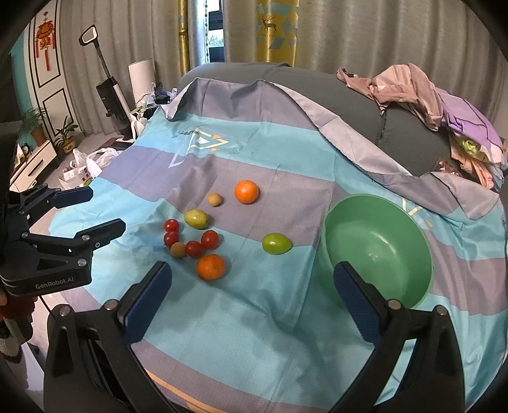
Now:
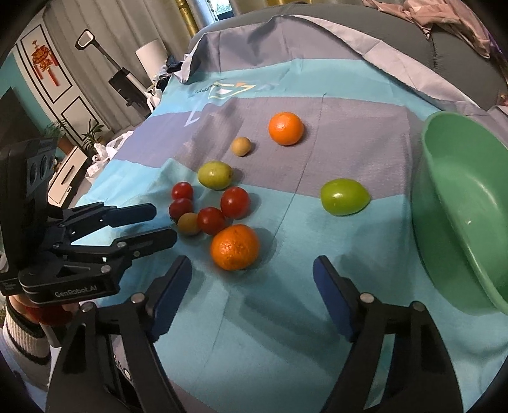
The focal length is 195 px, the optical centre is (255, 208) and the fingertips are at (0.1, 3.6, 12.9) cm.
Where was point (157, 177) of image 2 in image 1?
[153, 211]
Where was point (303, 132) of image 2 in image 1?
[257, 196]
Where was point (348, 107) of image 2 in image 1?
[293, 179]
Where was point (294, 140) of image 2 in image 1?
[251, 201]
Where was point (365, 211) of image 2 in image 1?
[287, 253]
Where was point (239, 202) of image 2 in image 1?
[213, 240]
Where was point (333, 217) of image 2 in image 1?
[269, 254]
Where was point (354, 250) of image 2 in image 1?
[278, 275]
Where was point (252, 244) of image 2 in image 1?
[222, 266]
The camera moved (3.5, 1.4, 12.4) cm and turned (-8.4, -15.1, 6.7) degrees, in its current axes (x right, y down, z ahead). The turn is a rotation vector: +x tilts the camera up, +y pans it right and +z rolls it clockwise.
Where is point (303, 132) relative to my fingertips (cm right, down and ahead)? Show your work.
Match in image 1: (257, 196)
Lens distortion: too large to triangulate
Depth ≈ 23.2 cm
Right of the camera ≈ 6.2 cm
Down from the camera ≈ -9.7 cm
From the fingertips = (right, down, depth) − fingertips = (6.2, -9.7, 23.2) − (0.1, 3.6, 12.9) = (6.1, -13.3, 10.3) cm
Between the fingers? no
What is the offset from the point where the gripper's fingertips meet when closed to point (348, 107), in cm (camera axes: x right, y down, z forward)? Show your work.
Match in image 1: (293, 179)
Lens distortion: too large to triangulate
Depth ≈ 22.3 cm
Right of the camera ≈ 13.0 cm
Down from the camera ≈ -14.0 cm
From the fingertips = (right, down, depth) − fingertips = (13.0, -14.0, 22.3) − (0.1, 3.6, 12.9) = (12.9, -17.6, 9.4) cm
Between the fingers? no
